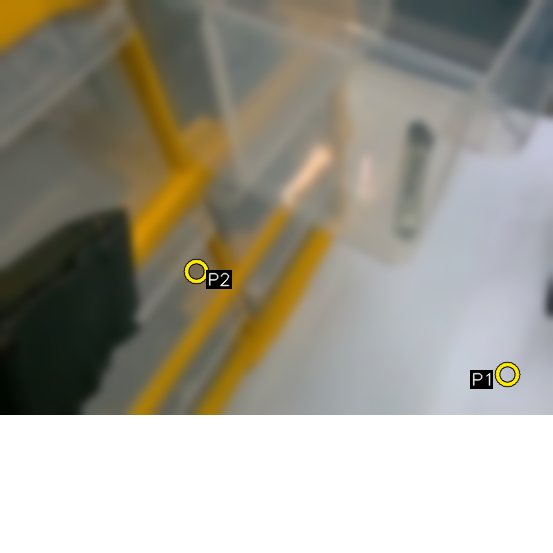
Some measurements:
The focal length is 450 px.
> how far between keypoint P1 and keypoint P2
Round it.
roughly 0.25 m
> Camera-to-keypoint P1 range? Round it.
Keypoint P1 sits about 0.33 m away.
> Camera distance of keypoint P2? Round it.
Its depth is about 0.23 m.
